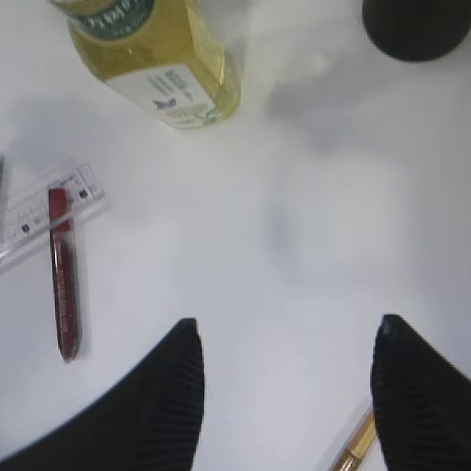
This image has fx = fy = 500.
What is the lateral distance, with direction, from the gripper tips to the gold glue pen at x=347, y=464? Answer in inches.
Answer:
1.7 in to the right
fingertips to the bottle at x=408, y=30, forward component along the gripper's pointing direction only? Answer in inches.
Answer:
9.2 in
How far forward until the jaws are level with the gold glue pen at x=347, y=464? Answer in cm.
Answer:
14.4 cm
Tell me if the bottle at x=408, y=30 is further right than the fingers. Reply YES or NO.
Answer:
YES
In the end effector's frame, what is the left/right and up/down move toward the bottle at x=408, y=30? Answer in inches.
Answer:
3.2 in to the right, then 2.1 in up
